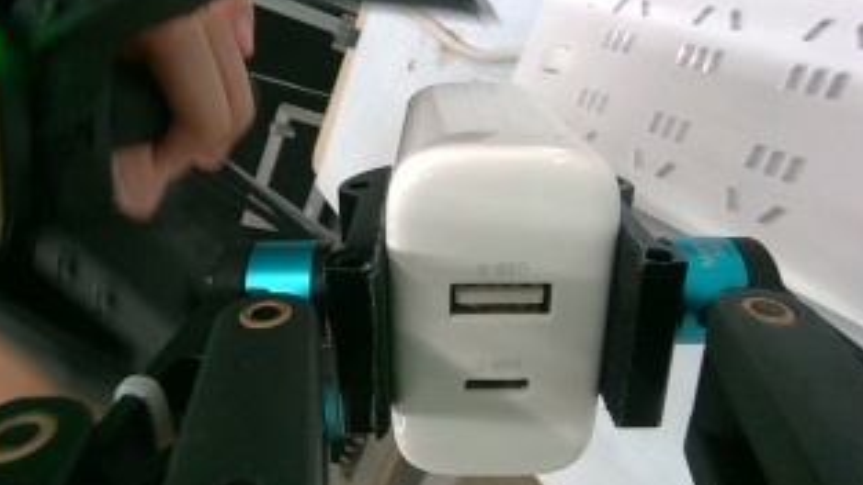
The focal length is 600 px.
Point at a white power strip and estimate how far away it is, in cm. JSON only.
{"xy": [789, 100], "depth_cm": 17.6}
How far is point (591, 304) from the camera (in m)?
0.089
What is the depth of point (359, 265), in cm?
8.2
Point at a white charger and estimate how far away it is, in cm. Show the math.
Location: (505, 197)
Opposite edges: (390, 279), (607, 279)
Size in pixels = 607 - 390 = 217 px
Physical size ≈ 3.2 cm
Depth = focal length × physical size / size in pixels = 600 × 3.2 / 217 = 8.8 cm
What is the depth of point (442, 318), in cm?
9.0
